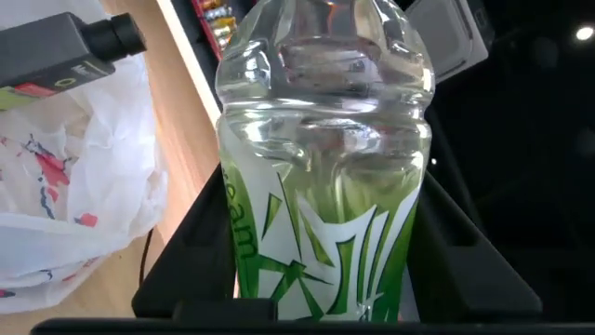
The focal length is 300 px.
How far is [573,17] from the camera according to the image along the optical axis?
2284 millimetres

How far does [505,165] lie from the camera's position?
9.586 feet

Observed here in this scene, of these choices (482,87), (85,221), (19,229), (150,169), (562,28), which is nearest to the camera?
(19,229)

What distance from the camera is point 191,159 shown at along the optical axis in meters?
0.526

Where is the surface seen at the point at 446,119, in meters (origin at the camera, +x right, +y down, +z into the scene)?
(1.560, -0.496, 3.173)

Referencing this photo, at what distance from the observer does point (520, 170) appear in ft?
9.344

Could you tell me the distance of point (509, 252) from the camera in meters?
3.108

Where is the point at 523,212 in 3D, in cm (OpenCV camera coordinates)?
(219.5, 44.1, 293.6)

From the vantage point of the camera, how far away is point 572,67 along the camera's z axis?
7.763 feet

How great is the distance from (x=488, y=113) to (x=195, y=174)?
3.130 metres

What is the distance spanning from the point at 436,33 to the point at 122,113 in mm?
2513

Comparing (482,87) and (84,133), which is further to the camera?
(482,87)

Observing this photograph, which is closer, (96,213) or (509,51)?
(96,213)

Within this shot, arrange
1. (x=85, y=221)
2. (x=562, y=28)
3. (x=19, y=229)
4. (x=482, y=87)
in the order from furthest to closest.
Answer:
1. (x=482, y=87)
2. (x=562, y=28)
3. (x=85, y=221)
4. (x=19, y=229)

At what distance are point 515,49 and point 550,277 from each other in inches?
85.58

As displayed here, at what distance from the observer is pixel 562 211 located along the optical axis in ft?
8.885

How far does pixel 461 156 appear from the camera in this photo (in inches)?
125.36

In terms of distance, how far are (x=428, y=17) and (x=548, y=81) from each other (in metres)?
1.169

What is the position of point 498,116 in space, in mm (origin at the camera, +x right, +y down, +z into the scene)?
(1880, -469, 2829)

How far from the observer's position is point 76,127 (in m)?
0.308

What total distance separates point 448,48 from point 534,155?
4.429ft

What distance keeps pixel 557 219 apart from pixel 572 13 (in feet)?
5.638
